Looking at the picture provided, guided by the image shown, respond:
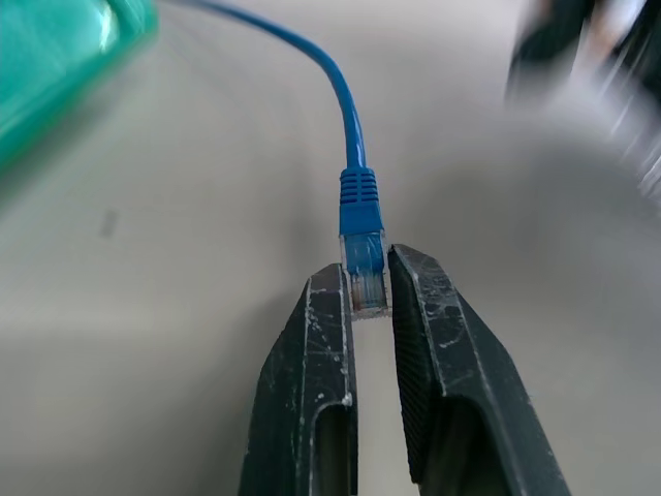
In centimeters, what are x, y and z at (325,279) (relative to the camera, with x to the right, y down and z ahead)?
(-0.1, 0.6, 8.2)

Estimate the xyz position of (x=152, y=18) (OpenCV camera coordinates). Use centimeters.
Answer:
(-6.5, -8.4, 14.7)

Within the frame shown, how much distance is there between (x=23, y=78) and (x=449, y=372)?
0.432 ft

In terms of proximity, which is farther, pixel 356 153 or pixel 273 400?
pixel 356 153

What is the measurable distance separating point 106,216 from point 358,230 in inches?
2.93

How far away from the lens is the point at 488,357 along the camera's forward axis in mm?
63

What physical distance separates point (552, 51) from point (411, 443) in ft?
0.437

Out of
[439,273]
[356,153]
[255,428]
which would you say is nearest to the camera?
[255,428]

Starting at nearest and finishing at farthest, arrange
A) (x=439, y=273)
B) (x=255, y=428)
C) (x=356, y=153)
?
1. (x=255, y=428)
2. (x=439, y=273)
3. (x=356, y=153)

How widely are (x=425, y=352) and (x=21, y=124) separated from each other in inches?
4.80

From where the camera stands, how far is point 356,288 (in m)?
0.092

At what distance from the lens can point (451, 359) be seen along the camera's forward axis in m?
0.062

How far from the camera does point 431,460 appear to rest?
6.5 centimetres

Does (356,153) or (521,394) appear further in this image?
(356,153)

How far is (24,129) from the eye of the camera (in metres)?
0.114

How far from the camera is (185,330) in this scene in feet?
0.325

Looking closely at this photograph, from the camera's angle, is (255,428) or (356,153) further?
(356,153)

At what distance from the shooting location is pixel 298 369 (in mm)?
62

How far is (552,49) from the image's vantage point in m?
0.134

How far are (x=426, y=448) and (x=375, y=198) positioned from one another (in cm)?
6.1

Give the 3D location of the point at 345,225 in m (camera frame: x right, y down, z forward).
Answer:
(0.004, -0.006, 0.102)

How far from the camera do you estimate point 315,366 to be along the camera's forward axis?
6.2cm
